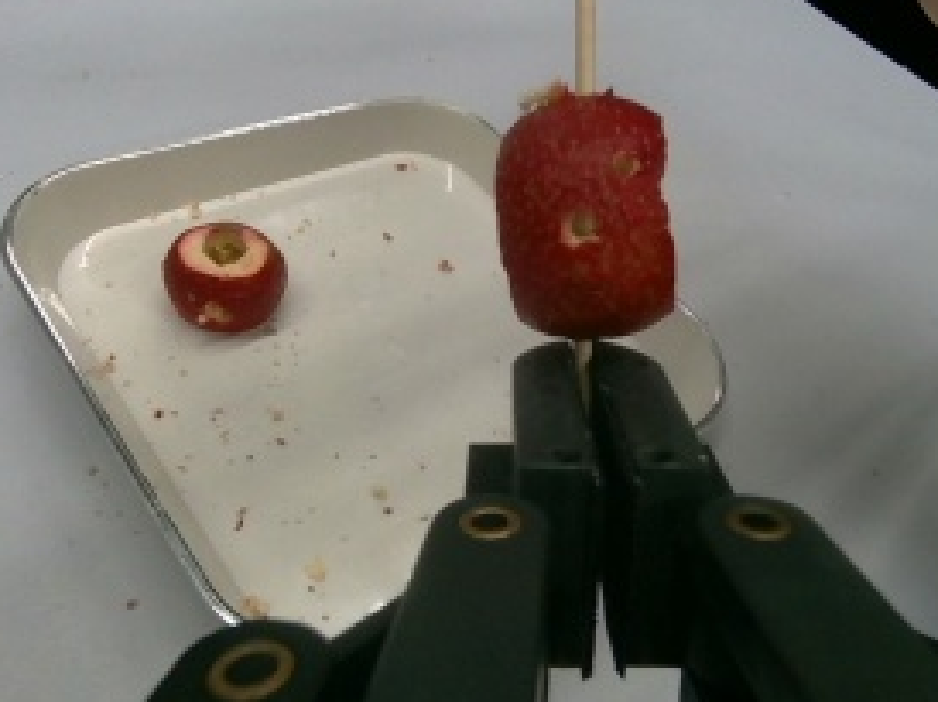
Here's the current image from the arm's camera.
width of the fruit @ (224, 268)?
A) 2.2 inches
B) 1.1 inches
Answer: B) 1.1 inches
